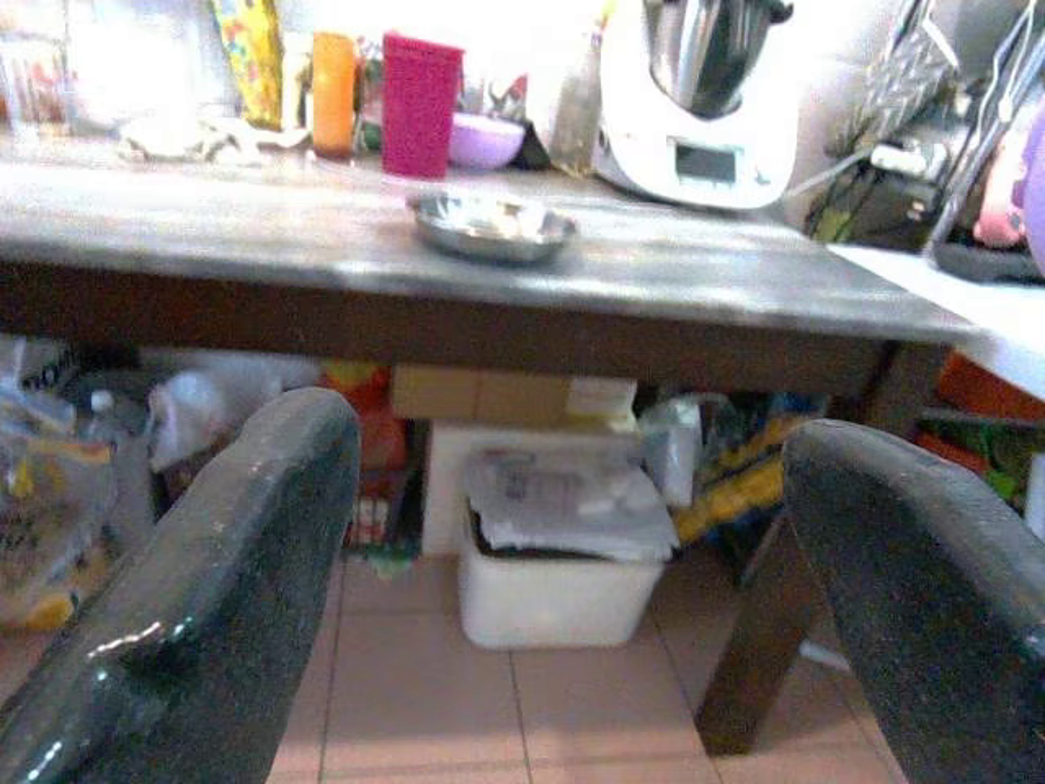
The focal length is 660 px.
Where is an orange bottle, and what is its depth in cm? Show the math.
Position in the image: (335, 93)
Edges: (312, 95), (353, 95)
Size in pixels = 353 - 312 = 41 px
True size ≈ 4.9 cm
Distance from the camera = focal length × true size / size in pixels = 660 × 4.9 / 41 = 78.9 cm
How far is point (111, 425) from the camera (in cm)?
93.3
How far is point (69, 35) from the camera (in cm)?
86.6
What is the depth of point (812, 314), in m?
0.562
